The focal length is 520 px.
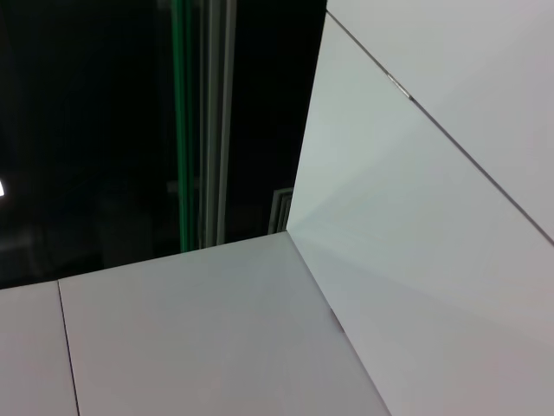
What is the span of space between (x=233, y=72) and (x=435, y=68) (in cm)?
94.0

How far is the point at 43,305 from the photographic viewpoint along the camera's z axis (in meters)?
0.719

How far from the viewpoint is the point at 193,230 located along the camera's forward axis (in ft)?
7.072

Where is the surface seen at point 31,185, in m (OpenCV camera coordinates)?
(-0.739, -0.072, 1.558)

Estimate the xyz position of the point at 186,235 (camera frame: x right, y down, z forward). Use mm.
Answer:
(-398, 107, 2171)

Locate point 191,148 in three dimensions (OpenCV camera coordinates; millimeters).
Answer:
(-283, -190, 1631)

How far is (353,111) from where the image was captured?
64.9cm

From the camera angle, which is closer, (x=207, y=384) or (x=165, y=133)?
(x=207, y=384)

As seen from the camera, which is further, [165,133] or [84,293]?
[165,133]

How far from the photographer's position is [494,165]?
44.8 cm

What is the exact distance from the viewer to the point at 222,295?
0.763 m

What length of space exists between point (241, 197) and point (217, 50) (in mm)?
787

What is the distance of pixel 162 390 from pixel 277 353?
153mm

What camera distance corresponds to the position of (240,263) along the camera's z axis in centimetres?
82.1

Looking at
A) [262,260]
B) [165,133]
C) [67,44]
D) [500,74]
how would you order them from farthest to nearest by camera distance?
[165,133], [67,44], [262,260], [500,74]

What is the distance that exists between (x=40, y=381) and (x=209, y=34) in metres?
0.881

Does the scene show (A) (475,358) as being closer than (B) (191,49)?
Yes

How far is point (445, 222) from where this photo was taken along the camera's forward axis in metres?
0.521

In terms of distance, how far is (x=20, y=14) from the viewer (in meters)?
1.088

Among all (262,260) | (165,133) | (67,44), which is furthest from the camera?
(165,133)

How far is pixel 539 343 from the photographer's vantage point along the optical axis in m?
0.436

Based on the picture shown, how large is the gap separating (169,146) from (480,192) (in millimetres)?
1249

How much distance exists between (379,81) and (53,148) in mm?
1136
